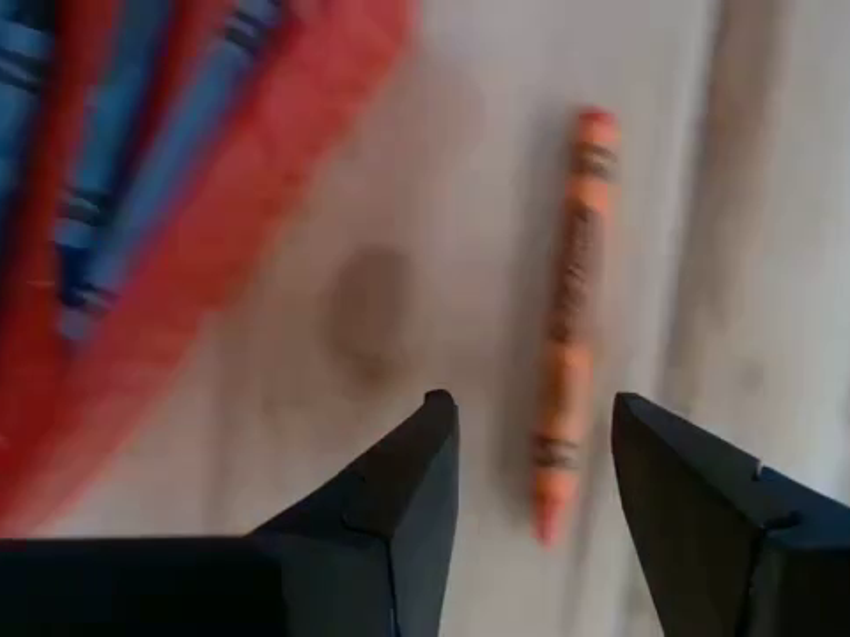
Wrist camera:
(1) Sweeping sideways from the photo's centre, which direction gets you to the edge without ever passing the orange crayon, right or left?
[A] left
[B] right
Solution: [A] left
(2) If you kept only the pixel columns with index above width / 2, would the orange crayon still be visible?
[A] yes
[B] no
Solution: [A] yes
